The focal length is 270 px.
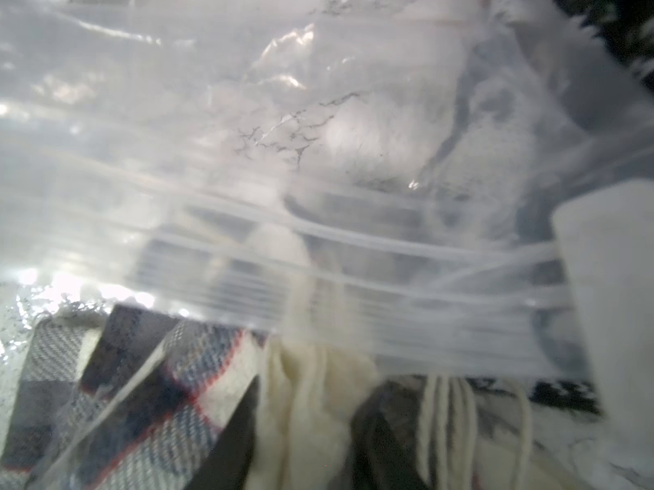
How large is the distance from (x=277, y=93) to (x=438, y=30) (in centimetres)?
8.6

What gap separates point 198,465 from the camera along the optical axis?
96mm

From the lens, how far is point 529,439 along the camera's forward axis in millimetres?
123

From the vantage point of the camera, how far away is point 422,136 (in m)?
0.14

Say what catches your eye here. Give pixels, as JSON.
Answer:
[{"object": "scarf", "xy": [164, 406]}, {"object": "zip-seal strip", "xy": [350, 271]}]

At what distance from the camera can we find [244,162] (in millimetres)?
142

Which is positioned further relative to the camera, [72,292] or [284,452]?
[72,292]

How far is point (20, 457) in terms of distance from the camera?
0.416ft

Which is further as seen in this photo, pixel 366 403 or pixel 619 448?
pixel 619 448

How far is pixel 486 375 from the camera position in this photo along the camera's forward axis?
130 mm

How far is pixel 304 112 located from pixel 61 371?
0.577 feet

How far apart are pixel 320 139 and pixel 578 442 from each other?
0.545 ft

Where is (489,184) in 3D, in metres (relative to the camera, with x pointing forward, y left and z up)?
(0.132, -0.074, 0.026)

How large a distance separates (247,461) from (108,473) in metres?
0.07

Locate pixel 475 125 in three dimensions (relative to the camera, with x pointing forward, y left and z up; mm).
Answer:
(137, -71, 54)

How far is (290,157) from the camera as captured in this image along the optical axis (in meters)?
0.14

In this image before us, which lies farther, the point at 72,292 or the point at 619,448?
the point at 72,292

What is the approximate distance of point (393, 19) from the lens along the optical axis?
0.14m
